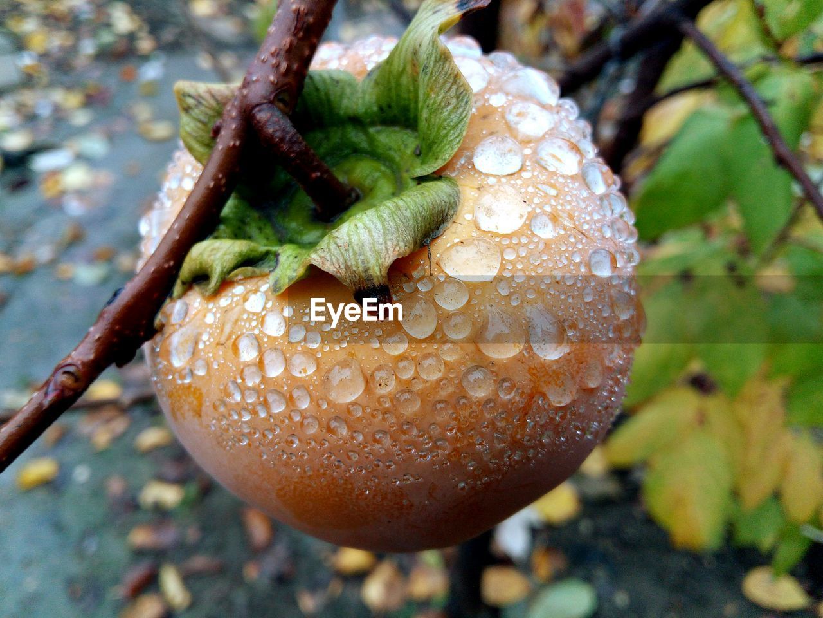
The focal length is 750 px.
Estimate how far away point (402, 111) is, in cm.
12.4
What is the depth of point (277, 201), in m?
0.13
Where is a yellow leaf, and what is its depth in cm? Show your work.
Location: (691, 491)
Edge pixels: (690, 436), (692, 549)
Span in pixels = √((692 − 690)² + (549 − 436)²) = 113 px
Actual span ≈ 3.4 cm
Depth = focal length × actual span / span in pixels = 750 × 3.4 / 113 = 22.6 cm
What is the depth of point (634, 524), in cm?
27.6
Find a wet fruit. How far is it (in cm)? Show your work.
Location: (451, 350)
Edge pixels: (229, 486), (616, 190)
Span in pixels = √((616 − 229)² + (486 − 190)²) = 487 px
Actual span ≈ 7.2 cm
Depth = focal length × actual span / span in pixels = 750 × 7.2 / 487 = 11.1 cm
